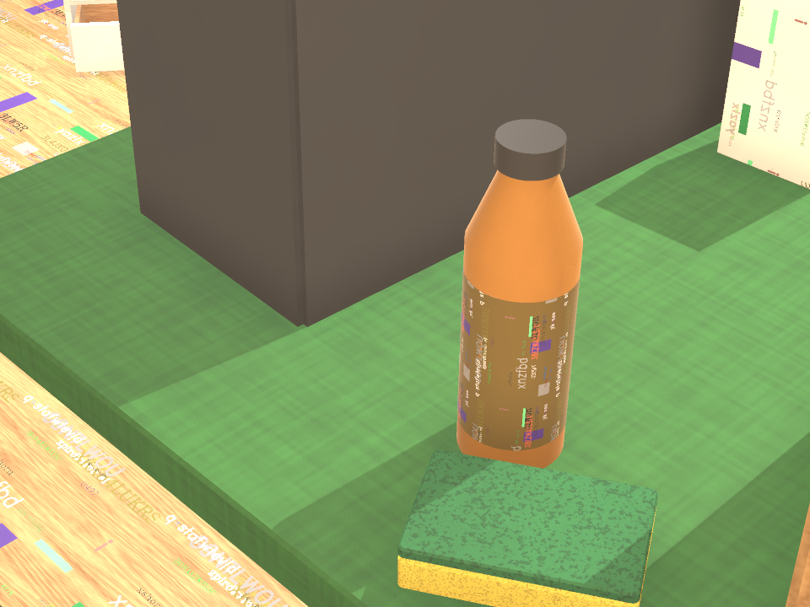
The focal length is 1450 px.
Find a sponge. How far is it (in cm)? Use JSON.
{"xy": [526, 535], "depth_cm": 61.6}
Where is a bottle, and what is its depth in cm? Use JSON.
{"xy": [519, 303], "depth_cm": 62.7}
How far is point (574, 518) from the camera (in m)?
0.625
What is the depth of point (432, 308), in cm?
79.3
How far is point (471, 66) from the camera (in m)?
0.773
